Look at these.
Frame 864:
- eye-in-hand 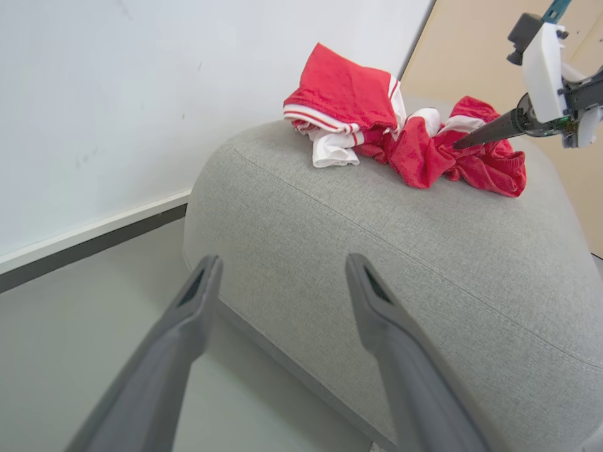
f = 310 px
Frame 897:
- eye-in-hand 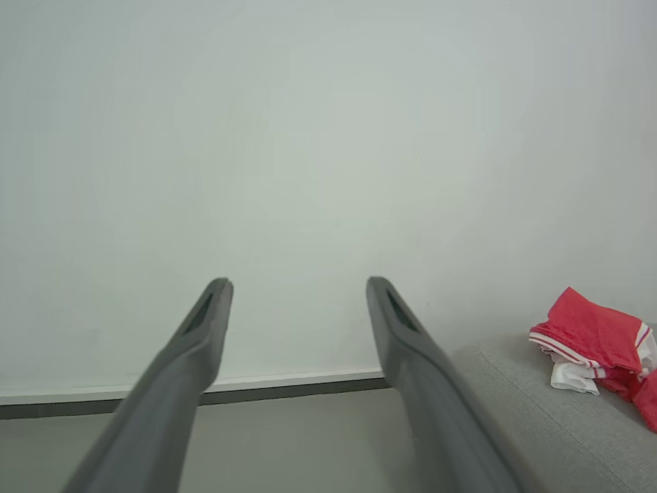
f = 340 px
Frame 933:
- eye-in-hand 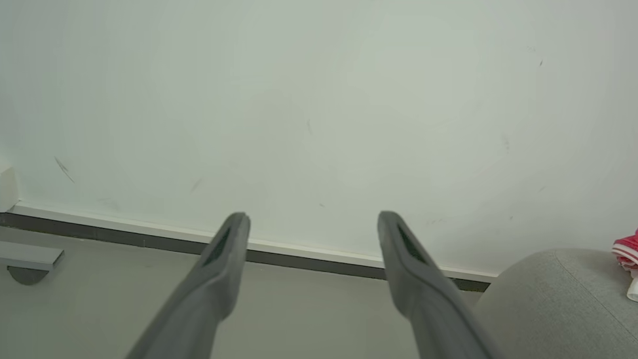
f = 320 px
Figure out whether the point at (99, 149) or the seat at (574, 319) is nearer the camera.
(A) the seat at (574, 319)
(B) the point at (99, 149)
(A) the seat at (574, 319)
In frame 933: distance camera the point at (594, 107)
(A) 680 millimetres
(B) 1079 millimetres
(A) 680 millimetres
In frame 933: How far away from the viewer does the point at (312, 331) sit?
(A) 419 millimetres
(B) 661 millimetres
(B) 661 millimetres
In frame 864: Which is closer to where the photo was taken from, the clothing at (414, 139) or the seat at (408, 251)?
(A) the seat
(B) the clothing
(A) the seat
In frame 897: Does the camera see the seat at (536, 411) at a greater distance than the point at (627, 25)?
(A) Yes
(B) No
(B) No
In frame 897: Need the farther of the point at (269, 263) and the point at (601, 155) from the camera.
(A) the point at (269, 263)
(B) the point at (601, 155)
(B) the point at (601, 155)
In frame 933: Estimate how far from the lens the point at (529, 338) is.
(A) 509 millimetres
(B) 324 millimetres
(A) 509 millimetres
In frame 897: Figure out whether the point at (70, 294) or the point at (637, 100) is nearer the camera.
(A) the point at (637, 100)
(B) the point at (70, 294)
(B) the point at (70, 294)
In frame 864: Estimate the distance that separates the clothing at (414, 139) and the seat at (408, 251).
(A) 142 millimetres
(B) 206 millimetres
(A) 142 millimetres
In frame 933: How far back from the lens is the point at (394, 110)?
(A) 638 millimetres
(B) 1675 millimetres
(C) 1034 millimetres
(A) 638 millimetres
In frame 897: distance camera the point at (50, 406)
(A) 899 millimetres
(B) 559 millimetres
(B) 559 millimetres
